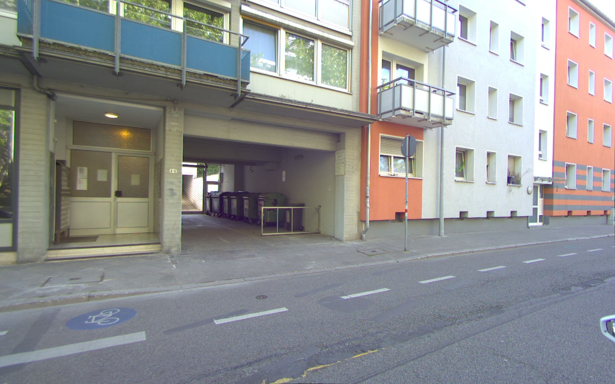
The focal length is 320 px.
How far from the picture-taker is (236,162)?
16178mm

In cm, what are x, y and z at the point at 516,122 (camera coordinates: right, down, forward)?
(981, -328, 1498)

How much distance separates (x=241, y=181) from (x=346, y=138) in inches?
420

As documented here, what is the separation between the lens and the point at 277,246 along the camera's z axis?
8528 millimetres

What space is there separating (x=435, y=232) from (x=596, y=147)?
15875 millimetres

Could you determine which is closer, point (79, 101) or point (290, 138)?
point (79, 101)

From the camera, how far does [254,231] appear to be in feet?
35.7

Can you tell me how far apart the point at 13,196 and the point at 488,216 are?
1598cm

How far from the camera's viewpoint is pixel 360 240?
992 centimetres

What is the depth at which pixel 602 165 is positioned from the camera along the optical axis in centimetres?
2030

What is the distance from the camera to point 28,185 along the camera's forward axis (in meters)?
6.19

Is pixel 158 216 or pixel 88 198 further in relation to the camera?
pixel 88 198

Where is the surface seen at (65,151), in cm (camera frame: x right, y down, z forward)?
(-654, -110, 845)

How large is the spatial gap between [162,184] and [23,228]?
2.59 meters

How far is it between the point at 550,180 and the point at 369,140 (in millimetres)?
12651

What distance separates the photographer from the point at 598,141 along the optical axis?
19967 millimetres

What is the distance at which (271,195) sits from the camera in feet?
43.3

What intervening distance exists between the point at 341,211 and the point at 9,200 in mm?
7919

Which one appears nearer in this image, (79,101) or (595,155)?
(79,101)

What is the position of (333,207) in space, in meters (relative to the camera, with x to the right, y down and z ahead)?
(0.79, 0.42, 10.50)

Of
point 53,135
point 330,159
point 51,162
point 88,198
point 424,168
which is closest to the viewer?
point 53,135

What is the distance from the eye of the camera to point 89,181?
8.73 meters

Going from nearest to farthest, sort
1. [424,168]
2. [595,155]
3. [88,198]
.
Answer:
[88,198] < [424,168] < [595,155]
